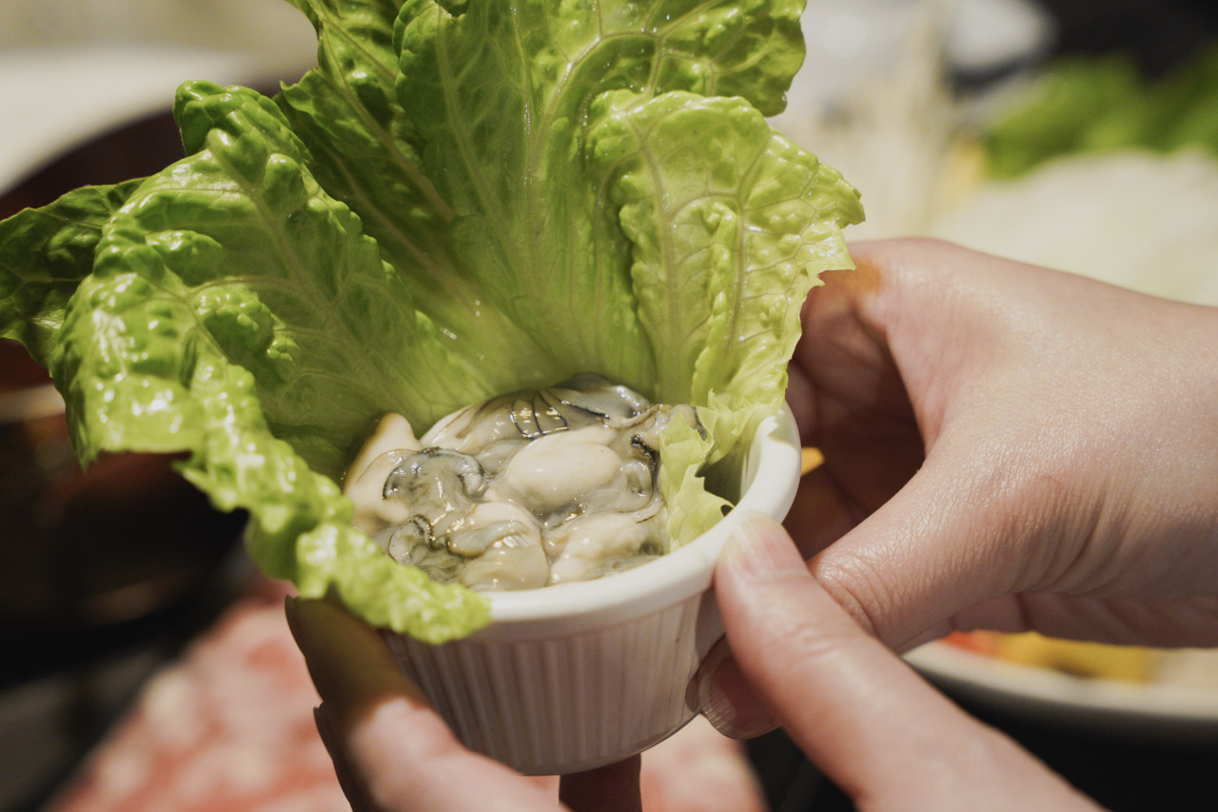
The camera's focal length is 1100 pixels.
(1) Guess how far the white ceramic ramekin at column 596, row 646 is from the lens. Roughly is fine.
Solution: 6in
